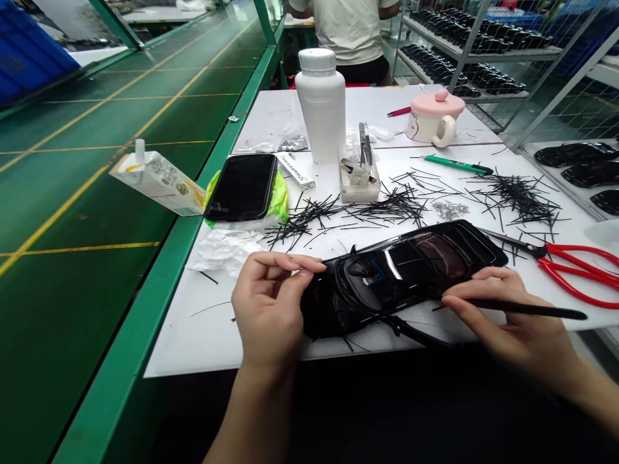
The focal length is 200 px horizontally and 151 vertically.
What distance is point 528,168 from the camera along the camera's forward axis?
304 mm

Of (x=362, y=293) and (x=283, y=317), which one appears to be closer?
(x=283, y=317)

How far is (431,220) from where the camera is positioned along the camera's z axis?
10.75 inches

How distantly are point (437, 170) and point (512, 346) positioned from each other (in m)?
0.350

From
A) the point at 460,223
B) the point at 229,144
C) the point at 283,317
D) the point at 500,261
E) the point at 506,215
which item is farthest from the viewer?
the point at 229,144

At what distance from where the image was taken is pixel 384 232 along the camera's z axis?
27.5cm

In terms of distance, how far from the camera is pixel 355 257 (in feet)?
0.724

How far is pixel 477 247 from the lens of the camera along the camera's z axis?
0.623ft

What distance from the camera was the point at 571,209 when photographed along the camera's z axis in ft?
0.785

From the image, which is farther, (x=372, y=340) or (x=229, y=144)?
(x=229, y=144)

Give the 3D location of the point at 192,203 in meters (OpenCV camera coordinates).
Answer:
(-0.169, -0.056, 0.355)

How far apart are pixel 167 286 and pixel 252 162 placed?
267 mm

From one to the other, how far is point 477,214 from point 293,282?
29.6cm

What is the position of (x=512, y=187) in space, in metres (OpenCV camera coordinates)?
(0.343, -0.100, 0.281)

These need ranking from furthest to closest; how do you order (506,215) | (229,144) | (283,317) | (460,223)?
(229,144), (506,215), (460,223), (283,317)

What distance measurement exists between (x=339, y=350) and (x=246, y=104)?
31.29 inches

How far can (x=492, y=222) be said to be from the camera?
25.2 centimetres

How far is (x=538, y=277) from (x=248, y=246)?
0.355m

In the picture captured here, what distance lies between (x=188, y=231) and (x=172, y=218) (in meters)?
0.057

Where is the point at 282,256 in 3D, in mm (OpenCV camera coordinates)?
(-20, 26, 173)

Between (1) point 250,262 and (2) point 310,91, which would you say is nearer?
(1) point 250,262

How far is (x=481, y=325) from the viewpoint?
0.432ft

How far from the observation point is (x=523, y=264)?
8.21 inches
